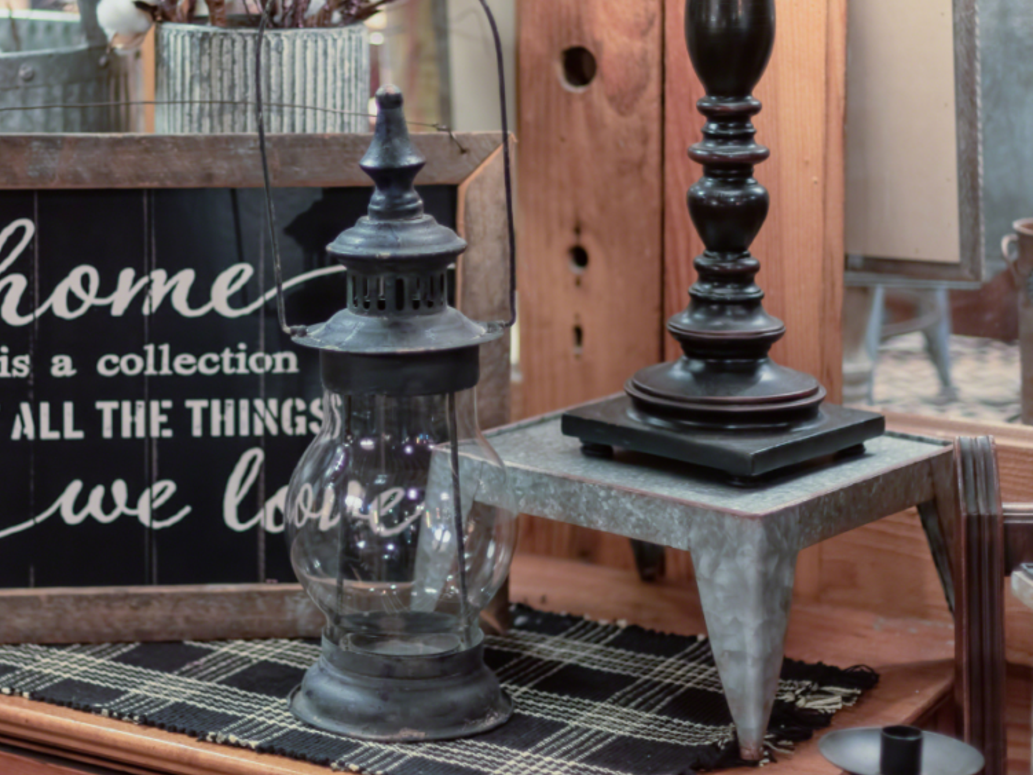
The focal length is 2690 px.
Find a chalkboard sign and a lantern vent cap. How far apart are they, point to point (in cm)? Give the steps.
Chalkboard sign: pixel (70, 377), depth ≈ 157.4 cm
Lantern vent cap: pixel (396, 260), depth ≈ 139.7 cm
Difference across the image ≈ 20.0 cm
Depth difference = 157.4 - 139.7 = 17.7 cm
Total distance = √(difference across the image² + depth difference²) = √(20.0² + 17.7²) = 26.7 cm
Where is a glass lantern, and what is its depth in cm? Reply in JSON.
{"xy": [398, 481], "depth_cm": 145.4}
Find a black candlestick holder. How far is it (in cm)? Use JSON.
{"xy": [726, 194], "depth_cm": 145.6}
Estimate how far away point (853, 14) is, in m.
1.659
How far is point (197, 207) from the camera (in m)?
1.565
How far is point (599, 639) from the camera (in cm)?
161.6
